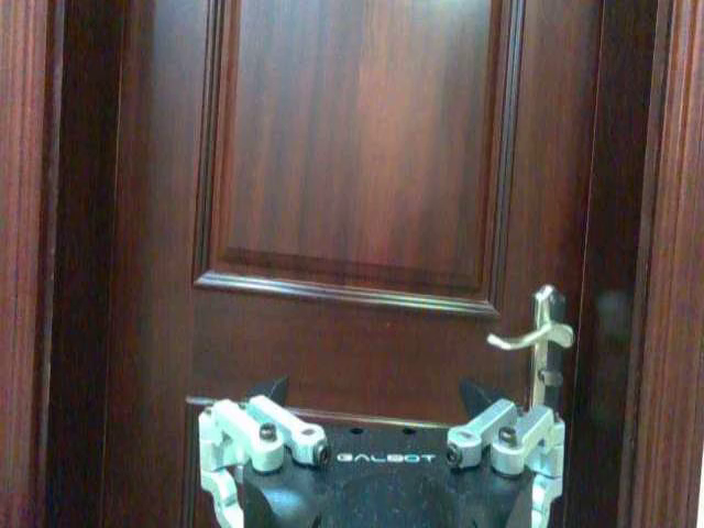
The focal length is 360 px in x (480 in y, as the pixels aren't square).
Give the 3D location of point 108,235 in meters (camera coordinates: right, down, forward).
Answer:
(-0.345, -0.033, 0.494)

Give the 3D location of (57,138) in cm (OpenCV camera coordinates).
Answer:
(-34.6, -11.2, 41.3)

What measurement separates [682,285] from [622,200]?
9.8cm

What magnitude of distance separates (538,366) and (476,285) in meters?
0.120

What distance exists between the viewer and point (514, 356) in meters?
0.518

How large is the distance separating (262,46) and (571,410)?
0.587 metres

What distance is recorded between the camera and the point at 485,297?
51.8cm

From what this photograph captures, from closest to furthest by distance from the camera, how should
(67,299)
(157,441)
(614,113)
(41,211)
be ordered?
(41,211) → (67,299) → (614,113) → (157,441)

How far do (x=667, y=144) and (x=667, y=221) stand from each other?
6.6cm

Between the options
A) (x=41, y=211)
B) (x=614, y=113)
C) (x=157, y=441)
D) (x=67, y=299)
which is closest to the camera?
(x=41, y=211)

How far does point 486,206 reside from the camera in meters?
0.516

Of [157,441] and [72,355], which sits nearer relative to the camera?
[72,355]

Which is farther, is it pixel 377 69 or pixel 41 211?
pixel 377 69

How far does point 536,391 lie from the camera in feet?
1.661

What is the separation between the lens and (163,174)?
0.507 metres

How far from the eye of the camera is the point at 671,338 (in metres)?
0.404

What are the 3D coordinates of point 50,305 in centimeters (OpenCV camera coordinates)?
(-35.6, 3.3, 41.3)

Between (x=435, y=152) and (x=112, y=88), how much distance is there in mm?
451

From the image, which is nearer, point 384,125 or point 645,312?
point 645,312

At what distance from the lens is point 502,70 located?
513mm

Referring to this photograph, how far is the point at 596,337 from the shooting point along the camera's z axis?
1.565ft

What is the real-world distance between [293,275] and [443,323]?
8.78 inches

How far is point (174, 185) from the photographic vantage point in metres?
0.508
